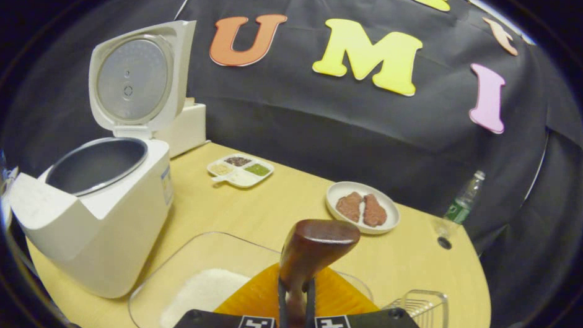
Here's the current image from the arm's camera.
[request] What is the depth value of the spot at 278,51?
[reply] I'd say 24.3 inches.
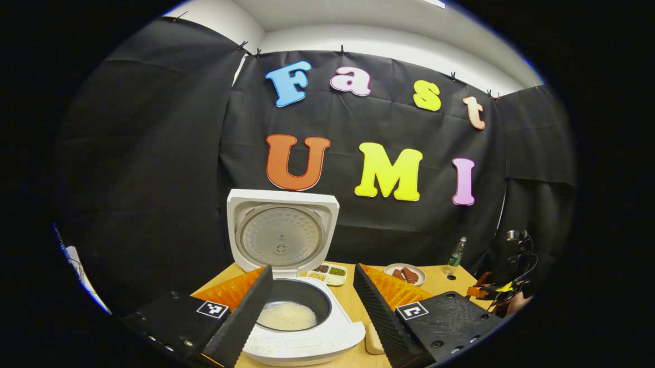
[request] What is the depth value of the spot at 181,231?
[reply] I'd say 22.3 inches.
